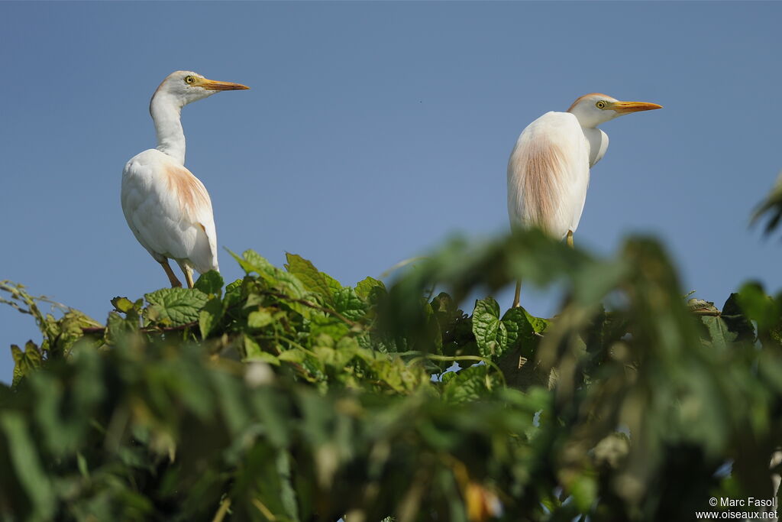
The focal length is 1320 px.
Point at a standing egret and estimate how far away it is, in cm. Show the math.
Location: (172, 185)
Edges: (171, 285), (177, 70)
Size in pixels = sqrt((177 - 171)^2 + (285 - 70)^2) = 215 px
Real size: about 27.0 cm
Depth = focal length * real size / size in pixels = 1320 * 27.0 / 215 = 165.8 cm
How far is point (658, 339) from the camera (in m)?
0.826
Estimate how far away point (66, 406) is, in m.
0.853
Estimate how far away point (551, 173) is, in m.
1.581
